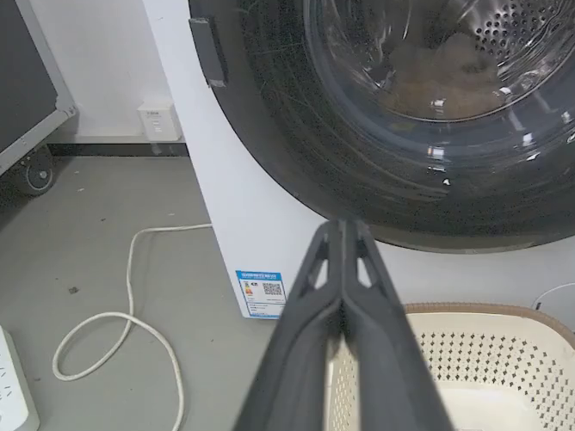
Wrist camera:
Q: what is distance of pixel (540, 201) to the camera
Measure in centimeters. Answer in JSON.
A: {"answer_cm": 40.7}
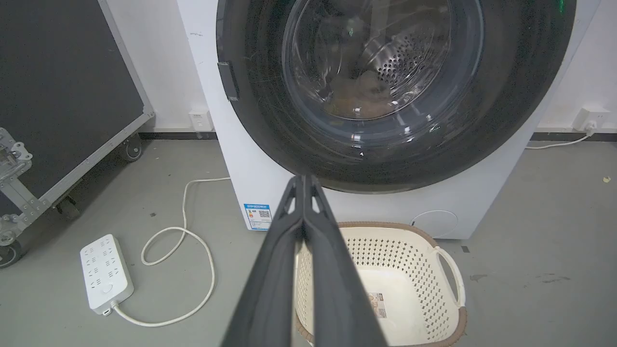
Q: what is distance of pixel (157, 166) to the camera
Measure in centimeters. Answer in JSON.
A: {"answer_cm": 102.5}
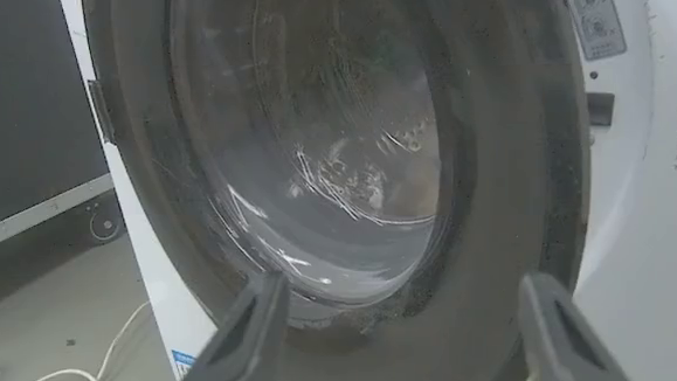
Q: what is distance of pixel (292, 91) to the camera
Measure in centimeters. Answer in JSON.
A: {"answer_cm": 57.4}
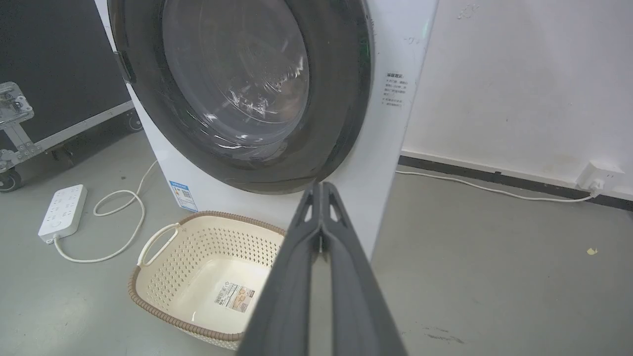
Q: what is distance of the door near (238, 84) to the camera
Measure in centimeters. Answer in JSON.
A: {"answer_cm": 49.7}
